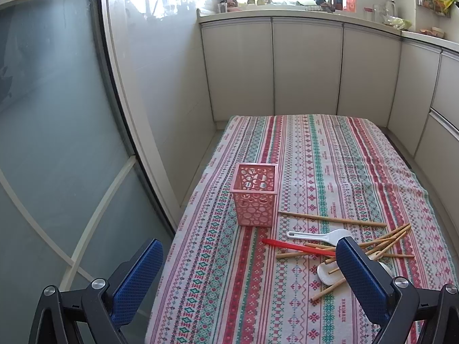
- Measured side to side, is the pink perforated utensil holder larger than 10 centimetres? Reply YES or NO.
- NO.
- Work out how far the red spoon is from the camera's viewpoint. (Unit: cm) Tell me briefly.
- The scene depth at the red spoon is 37.3 centimetres.
- Whats the length of the pink perforated utensil holder
(Unit: cm) Use a full sentence.
- The actual length of the pink perforated utensil holder is close to 11.9 centimetres.
- Give me the range from the camera to the pink perforated utensil holder. (Unit: cm) Use a full sentence.
- From the lens, the pink perforated utensil holder is about 36.4 centimetres away.
